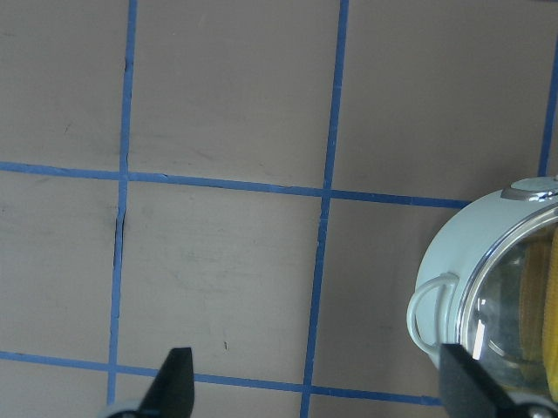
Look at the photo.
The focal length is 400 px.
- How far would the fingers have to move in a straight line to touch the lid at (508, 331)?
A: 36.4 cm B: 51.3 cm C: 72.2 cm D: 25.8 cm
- A
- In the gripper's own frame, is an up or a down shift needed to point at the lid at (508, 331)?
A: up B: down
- B
